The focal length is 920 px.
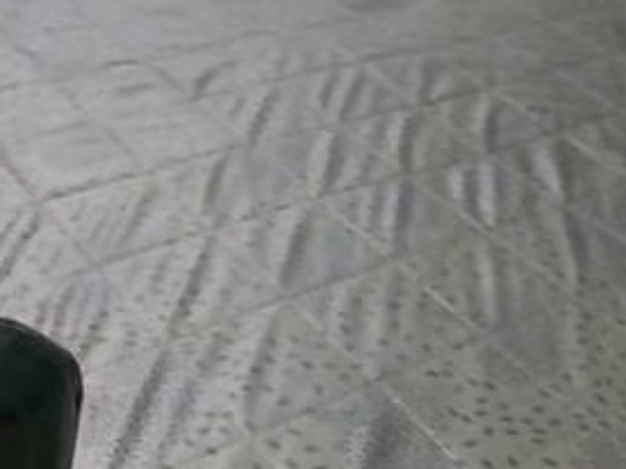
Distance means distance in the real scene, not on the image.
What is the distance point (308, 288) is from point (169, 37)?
419mm

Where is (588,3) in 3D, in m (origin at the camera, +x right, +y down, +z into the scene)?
(0.334, -0.275, 1.169)

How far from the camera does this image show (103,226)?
2.363 ft

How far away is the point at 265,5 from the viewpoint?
1078 mm

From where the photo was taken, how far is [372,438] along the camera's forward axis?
570 millimetres

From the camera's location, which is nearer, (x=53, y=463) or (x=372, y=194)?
(x=53, y=463)

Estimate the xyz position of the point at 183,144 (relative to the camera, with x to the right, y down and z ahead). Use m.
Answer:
(-0.112, -0.076, 0.826)

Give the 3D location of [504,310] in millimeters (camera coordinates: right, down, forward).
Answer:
(141, 57, 684)

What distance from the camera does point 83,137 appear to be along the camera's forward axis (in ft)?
2.699

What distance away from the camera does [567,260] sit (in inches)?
29.26

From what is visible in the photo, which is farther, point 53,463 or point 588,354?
point 588,354

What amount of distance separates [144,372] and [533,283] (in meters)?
0.305

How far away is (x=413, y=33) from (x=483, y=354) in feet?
1.667

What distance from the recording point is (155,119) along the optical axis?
2.815 feet

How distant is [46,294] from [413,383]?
0.261 meters

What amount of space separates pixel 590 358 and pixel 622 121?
1.198ft

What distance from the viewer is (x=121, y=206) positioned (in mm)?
745

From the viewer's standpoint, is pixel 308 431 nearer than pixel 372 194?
Yes

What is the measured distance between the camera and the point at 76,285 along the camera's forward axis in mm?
662

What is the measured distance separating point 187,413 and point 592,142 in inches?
20.24

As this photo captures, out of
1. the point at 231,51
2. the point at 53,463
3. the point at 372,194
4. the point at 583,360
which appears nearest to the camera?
the point at 53,463

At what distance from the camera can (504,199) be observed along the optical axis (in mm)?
804

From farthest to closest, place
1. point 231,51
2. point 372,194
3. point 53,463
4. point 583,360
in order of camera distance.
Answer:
point 231,51, point 372,194, point 583,360, point 53,463
